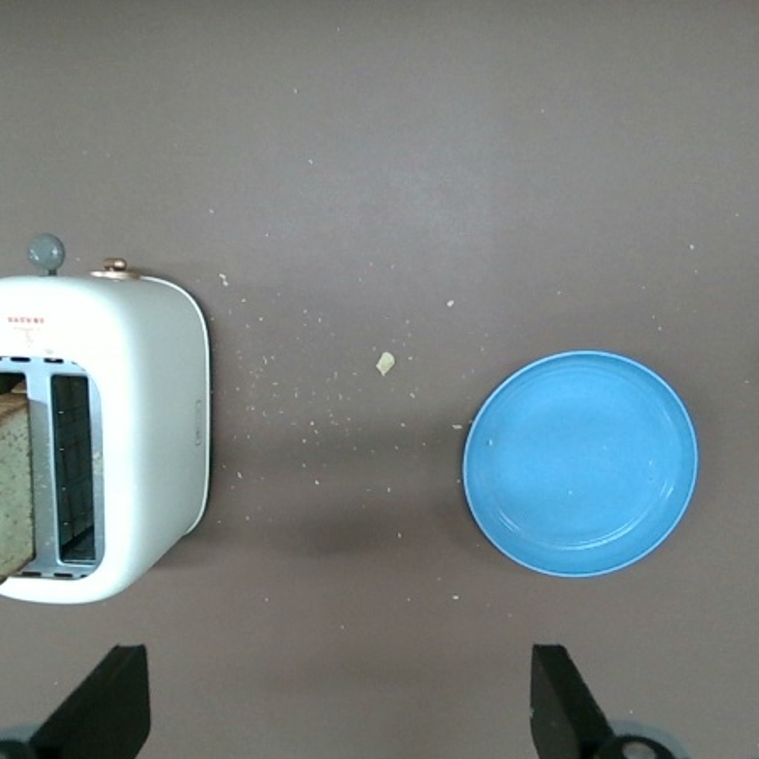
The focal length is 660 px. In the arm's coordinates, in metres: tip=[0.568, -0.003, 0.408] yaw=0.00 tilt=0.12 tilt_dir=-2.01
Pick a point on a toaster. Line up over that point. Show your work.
Toaster: pixel (105, 346)
Going straight down, the gripper lands at: (396, 388)
Gap right in the picture ≈ -0.179 m
Gap up in the picture ≈ 0.055 m
Picture right, in the arm's axes = (cos(yaw), sin(yaw)) = (cos(0.00), sin(0.00)) = (1.000, 0.000)
Picture up, in the arm's axes = (-sin(yaw), cos(yaw)) = (0.000, 1.000)
Move = gap right × picture right + gap up × picture up = -0.179 × (1.000, 0.000) + 0.055 × (0.000, 1.000) = (-0.179, 0.055) m
Target = tip + move = (0.568, -0.003) + (-0.179, 0.055) = (0.389, 0.052) m
Length of the move = √((-0.179)² + 0.055²) = 0.187 m
Lined up before the move (within 0.02 m)? 0.187 ≥ 0.02, so no
